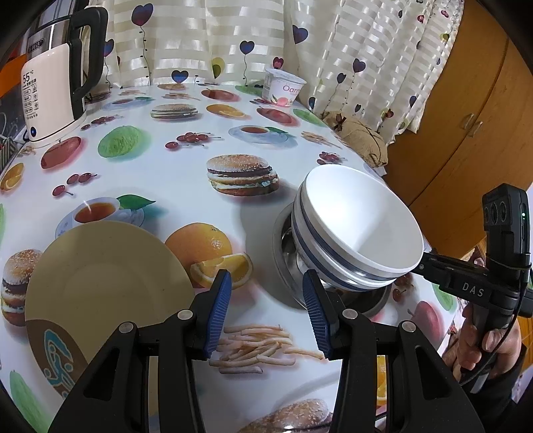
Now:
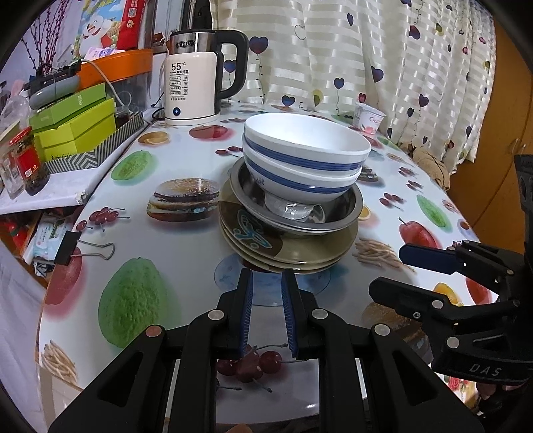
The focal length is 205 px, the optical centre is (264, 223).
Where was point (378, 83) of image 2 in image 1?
[300, 45]
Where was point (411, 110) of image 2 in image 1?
[343, 76]
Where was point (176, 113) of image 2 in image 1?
[33, 134]
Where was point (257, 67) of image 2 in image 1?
[140, 42]
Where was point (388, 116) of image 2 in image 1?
[310, 84]
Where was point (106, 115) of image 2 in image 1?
out of view
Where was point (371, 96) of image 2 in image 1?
[290, 60]
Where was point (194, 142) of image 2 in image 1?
[40, 176]
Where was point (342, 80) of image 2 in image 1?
[252, 43]
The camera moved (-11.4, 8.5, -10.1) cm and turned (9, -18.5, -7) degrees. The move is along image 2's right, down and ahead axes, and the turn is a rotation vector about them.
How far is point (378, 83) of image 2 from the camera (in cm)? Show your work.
In image 1: (300, 45)
Lens distortion: too large to triangulate
Estimated depth ≈ 52.2 cm
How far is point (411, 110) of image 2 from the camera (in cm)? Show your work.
In image 1: (343, 76)
Lens distortion: too large to triangulate
Estimated depth ≈ 60.3 cm
